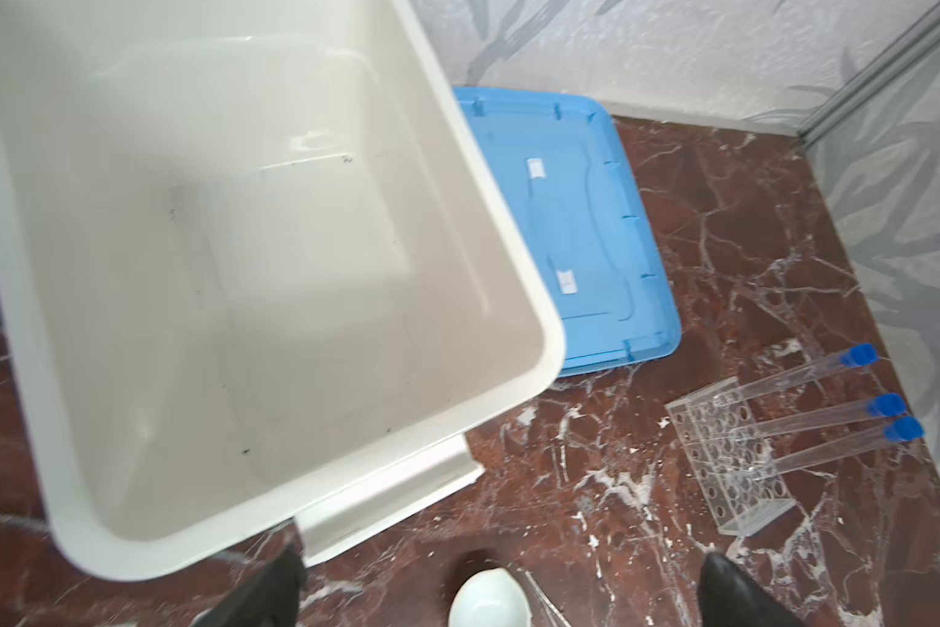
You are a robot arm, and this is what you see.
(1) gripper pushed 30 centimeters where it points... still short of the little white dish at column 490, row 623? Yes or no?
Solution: No.
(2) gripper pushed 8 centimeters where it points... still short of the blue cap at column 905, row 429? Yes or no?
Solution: Yes.
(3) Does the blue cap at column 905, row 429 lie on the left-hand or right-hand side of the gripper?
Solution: Right.
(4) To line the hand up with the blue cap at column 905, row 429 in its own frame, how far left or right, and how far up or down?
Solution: 32.0 centimeters to the right; 11.1 centimeters down.
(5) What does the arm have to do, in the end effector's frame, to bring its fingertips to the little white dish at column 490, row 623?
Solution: 0.4 centimeters to the left; 24.7 centimeters down; 13.9 centimeters forward.
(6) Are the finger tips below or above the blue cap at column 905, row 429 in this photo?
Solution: Below.
